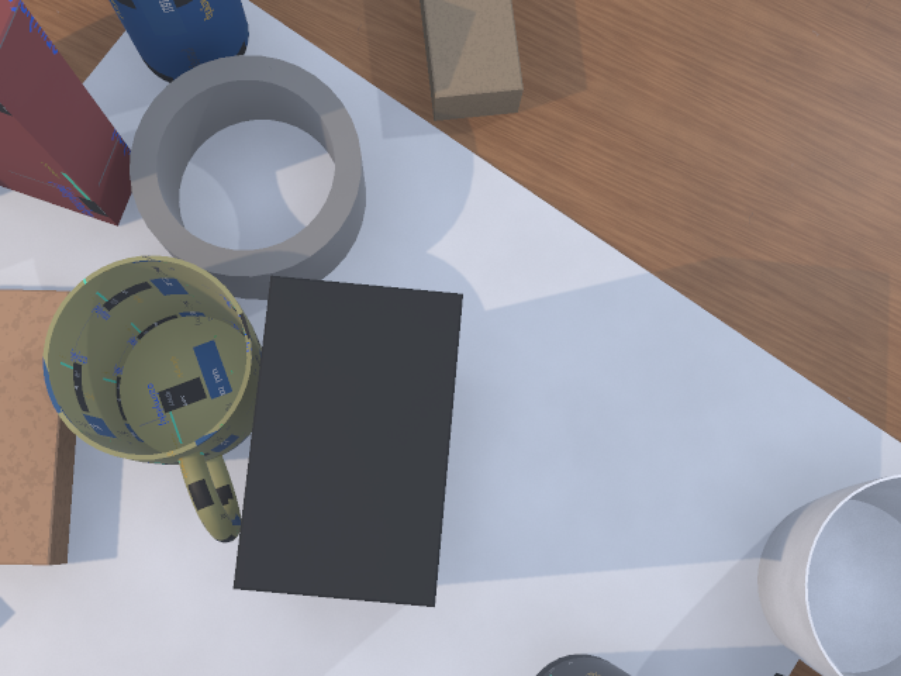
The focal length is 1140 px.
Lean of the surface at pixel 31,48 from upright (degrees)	0
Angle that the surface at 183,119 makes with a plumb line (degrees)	0
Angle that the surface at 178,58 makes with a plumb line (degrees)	0
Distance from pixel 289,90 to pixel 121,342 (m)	0.133
